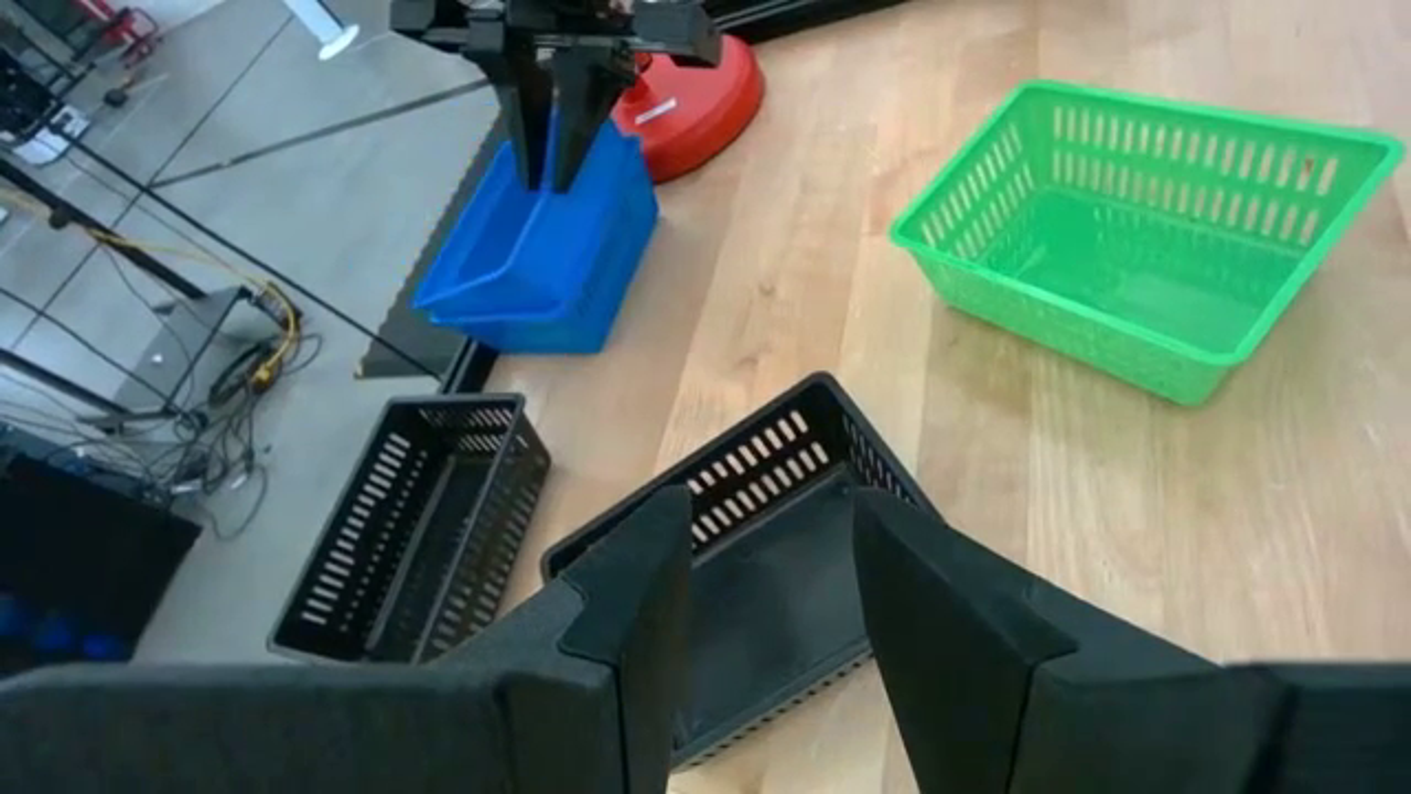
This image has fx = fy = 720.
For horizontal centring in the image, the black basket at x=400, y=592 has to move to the right.
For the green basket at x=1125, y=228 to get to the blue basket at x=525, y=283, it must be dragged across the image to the left.
